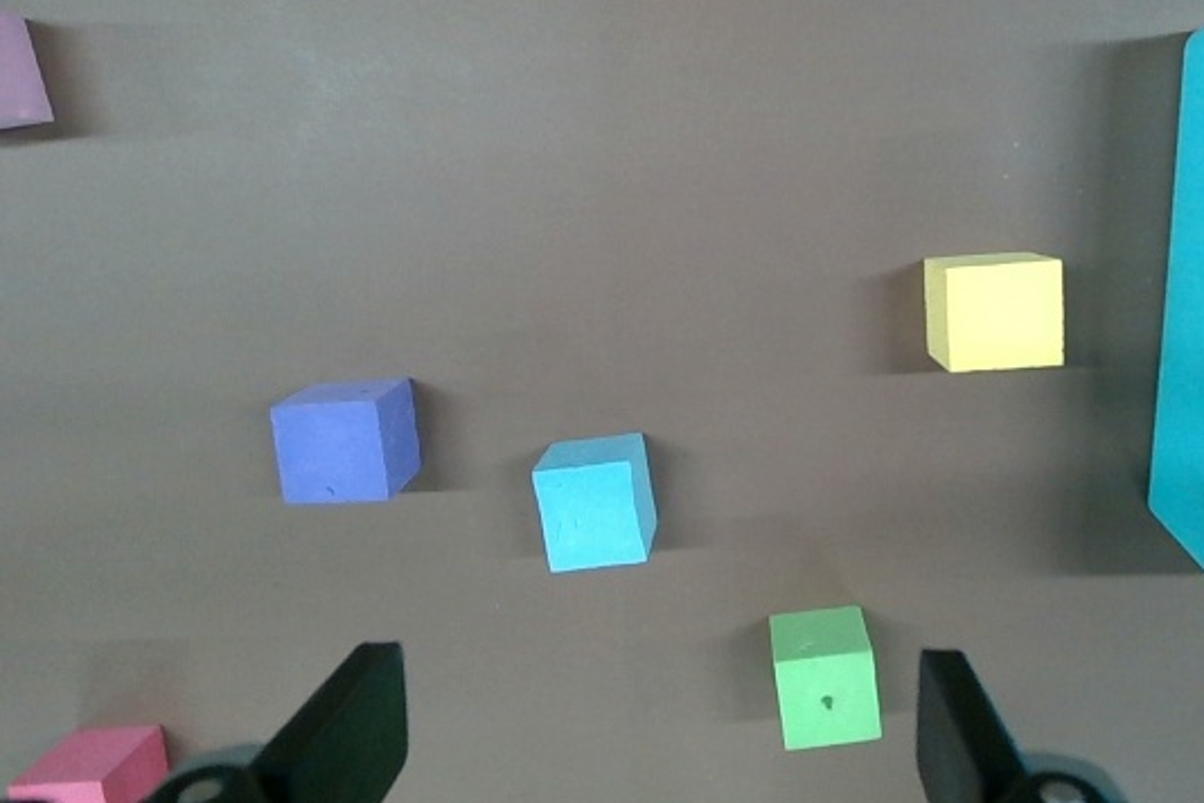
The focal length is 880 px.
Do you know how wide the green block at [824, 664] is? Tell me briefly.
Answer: The green block at [824, 664] is approximately 6.0 cm in width.
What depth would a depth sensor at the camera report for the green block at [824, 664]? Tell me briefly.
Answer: Seen from the camera, the green block at [824, 664] lies at a depth of 52.3 cm.
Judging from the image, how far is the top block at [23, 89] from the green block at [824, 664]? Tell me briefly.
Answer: Going straight from the top block at [23, 89] to the green block at [824, 664] covers 57.7 cm.
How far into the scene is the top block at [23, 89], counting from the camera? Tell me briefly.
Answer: The distance from the camera to the top block at [23, 89] is 50.1 cm.
